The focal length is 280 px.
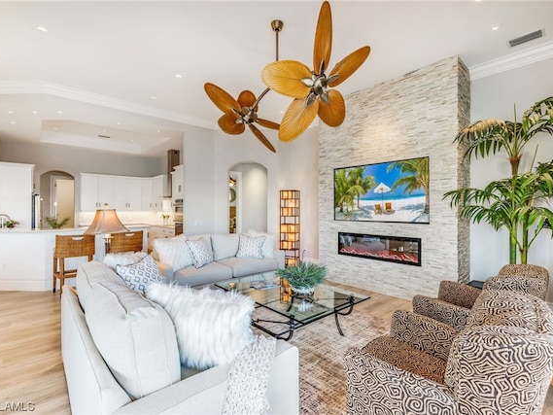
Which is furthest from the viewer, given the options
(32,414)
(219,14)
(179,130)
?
(179,130)

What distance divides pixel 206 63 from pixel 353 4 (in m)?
1.99

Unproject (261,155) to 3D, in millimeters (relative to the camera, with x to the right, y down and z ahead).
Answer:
(-345, -1264, 6690)

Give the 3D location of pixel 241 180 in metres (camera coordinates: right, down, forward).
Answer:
(-0.98, -0.77, 7.83)

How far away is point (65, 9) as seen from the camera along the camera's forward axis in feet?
8.83

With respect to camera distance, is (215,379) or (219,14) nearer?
(215,379)

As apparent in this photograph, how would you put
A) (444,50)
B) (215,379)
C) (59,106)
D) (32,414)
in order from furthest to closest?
(59,106) > (444,50) > (32,414) > (215,379)

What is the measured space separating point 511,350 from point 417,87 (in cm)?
386

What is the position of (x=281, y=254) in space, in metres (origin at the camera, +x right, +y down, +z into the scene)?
(0.09, 0.82, 4.91)

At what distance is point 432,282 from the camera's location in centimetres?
382

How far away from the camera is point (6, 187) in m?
6.17

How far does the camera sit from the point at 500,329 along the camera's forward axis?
1.04m

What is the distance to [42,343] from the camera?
278 centimetres

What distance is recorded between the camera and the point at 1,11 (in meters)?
2.71

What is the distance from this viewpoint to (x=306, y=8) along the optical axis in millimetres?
2640

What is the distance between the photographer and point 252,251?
4.66 meters

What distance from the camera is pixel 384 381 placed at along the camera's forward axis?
134 cm

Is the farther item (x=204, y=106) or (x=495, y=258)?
(x=204, y=106)

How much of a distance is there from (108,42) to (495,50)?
4.62 meters

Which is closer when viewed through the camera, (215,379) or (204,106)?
(215,379)

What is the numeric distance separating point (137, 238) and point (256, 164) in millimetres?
4005

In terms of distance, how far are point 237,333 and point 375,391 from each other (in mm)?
744

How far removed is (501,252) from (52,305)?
6.07 metres
